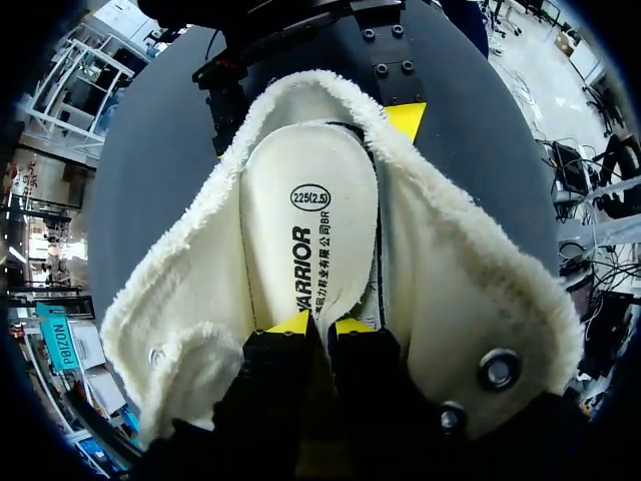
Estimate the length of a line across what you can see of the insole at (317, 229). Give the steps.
Actual size ≈ 5.6 cm
Opposite edges: (242, 229), (376, 229)
Apparent size = 376 - 242 = 134 px
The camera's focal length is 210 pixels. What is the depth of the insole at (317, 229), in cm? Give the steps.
Depth = focal length · actual size / apparent size = 210 · 5.6 / 134 = 8.8 cm
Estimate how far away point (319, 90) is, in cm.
8.2
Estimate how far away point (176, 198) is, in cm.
15.0
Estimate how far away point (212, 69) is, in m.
0.088
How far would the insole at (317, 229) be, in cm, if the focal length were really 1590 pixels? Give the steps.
Depth = focal length · actual size / apparent size = 1590 · 5.6 / 134 = 66.4 cm
